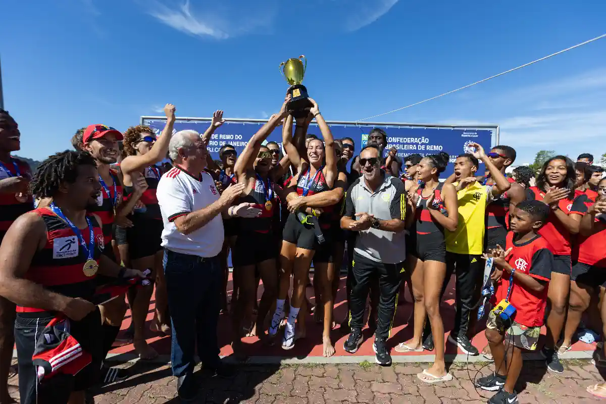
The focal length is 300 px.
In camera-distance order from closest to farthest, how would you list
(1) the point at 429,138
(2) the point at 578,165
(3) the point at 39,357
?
(3) the point at 39,357 < (2) the point at 578,165 < (1) the point at 429,138

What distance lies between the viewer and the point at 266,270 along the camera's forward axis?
11.5 feet

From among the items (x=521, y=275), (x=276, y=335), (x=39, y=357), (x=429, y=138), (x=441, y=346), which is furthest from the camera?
(x=429, y=138)

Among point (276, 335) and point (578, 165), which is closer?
point (276, 335)

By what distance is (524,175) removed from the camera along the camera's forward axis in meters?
4.48

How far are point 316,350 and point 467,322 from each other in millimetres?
1920

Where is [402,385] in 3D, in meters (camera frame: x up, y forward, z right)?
(-1.87, 3.03, 1.01)

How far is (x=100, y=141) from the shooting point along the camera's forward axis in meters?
2.87

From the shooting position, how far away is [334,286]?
13.5ft

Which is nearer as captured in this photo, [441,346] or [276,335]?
[441,346]

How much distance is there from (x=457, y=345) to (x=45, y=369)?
407 centimetres

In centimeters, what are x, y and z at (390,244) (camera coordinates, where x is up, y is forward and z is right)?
(-47, 327, 96)

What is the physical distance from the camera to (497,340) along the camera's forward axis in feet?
8.97

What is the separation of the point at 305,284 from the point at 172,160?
2067 mm

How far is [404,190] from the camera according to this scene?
129 inches

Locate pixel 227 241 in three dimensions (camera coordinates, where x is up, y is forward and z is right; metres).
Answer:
(-0.60, 4.50, -1.15)

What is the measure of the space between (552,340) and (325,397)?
280 cm

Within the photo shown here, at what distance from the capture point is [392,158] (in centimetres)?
481

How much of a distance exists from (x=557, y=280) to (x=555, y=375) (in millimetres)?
1032

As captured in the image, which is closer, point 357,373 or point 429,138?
point 357,373

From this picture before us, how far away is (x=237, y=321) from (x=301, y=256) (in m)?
1.05

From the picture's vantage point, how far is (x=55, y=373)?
5.56ft

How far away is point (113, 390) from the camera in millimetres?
2877
